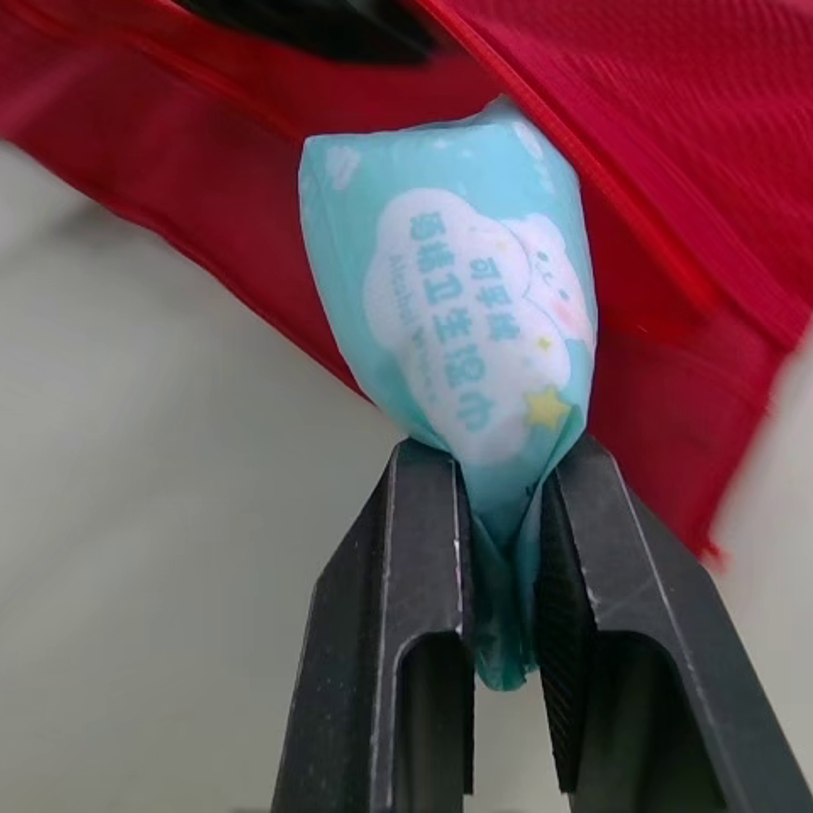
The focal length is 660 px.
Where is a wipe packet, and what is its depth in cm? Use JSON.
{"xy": [454, 305], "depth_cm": 7.4}
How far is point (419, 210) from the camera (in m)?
0.080
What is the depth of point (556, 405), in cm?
7.1
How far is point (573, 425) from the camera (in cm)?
7.2
